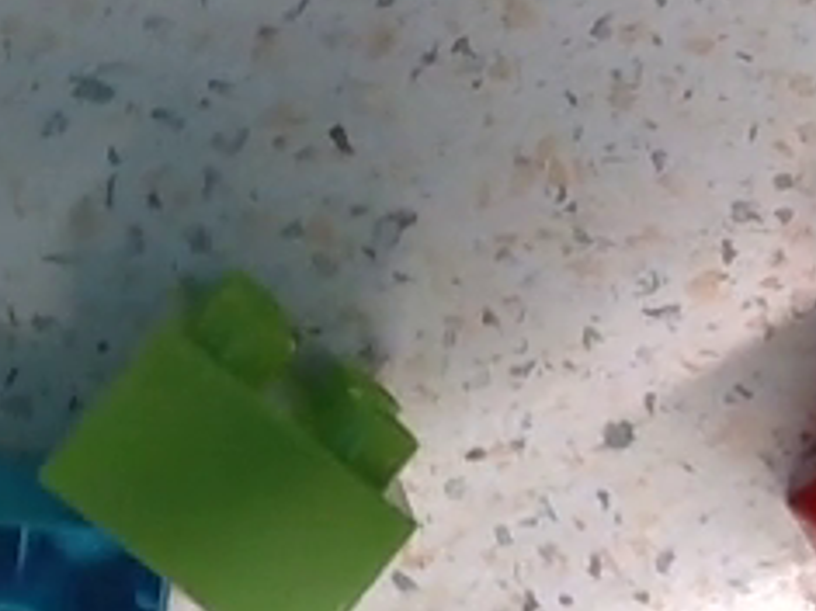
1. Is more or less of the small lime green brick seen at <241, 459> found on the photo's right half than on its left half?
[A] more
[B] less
B
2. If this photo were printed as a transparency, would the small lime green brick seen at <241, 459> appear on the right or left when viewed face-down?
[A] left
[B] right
B
